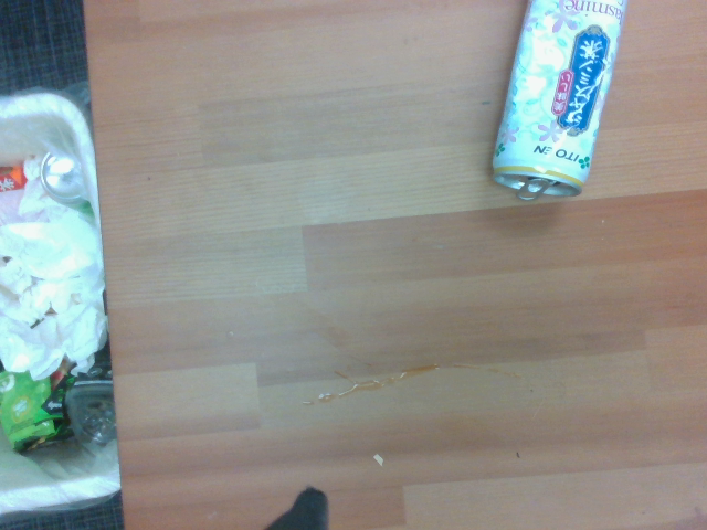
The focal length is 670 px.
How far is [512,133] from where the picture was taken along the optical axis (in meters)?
0.39

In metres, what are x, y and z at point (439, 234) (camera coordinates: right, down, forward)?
(0.055, -0.015, 0.436)

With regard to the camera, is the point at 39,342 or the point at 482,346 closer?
the point at 482,346

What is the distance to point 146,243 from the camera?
0.44 m

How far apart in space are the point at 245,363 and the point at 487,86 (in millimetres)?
239

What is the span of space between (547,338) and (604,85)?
0.521 ft

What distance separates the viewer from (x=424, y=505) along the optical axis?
0.43 meters

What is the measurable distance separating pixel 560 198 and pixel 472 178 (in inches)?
2.28

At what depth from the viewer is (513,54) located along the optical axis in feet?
1.43

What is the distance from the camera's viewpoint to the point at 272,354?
437mm

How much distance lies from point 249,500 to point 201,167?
0.22m

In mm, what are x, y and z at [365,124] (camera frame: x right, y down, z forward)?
(7, -88, 439)

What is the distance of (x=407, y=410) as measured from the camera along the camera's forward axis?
434 millimetres

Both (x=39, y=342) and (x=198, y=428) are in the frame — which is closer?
(x=198, y=428)

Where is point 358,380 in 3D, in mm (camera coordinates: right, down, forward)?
(2, 79, 435)

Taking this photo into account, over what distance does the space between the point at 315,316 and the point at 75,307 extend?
1.511ft

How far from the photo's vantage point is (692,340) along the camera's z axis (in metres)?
0.43

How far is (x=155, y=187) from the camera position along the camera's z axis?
44.3cm

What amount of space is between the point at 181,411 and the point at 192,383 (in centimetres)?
1.9

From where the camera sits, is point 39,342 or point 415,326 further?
point 39,342

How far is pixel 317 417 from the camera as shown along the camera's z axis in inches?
17.14
